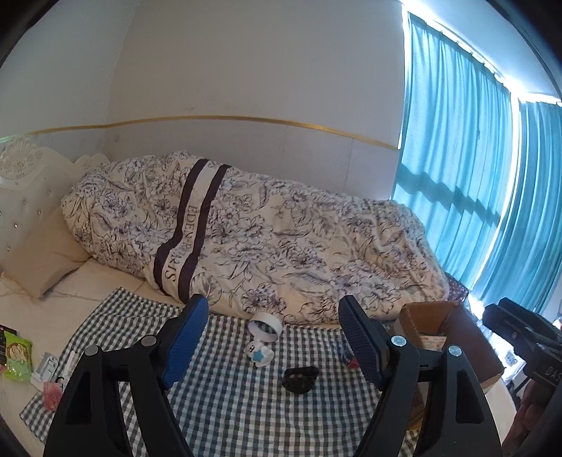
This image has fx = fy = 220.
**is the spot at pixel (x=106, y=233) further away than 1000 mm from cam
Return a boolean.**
false

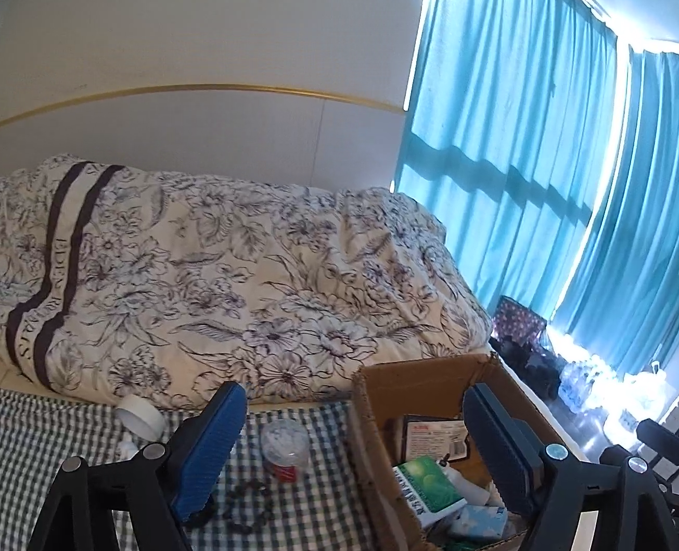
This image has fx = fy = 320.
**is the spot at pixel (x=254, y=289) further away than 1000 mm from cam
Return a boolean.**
false

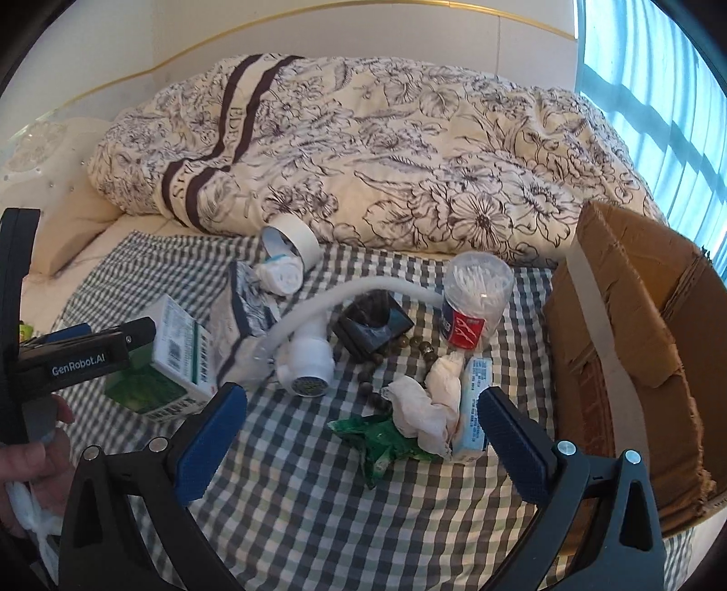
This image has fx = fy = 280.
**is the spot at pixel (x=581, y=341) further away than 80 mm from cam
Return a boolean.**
true

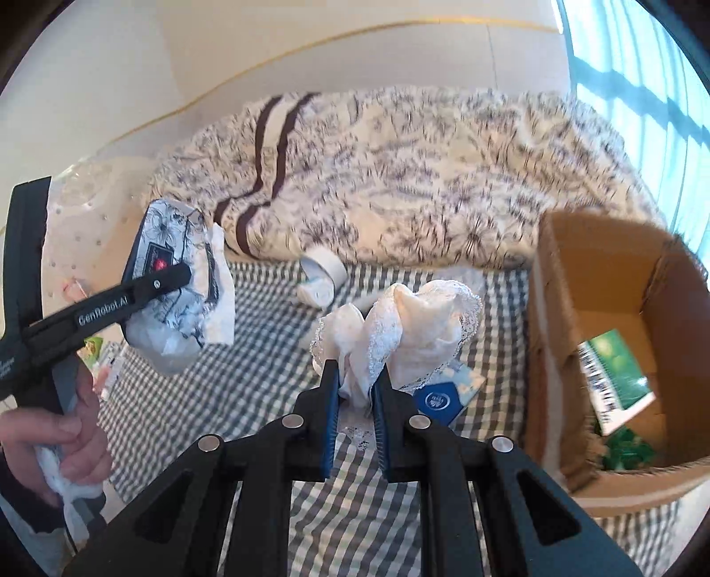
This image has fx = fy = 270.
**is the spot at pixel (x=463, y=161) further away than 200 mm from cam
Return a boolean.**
true

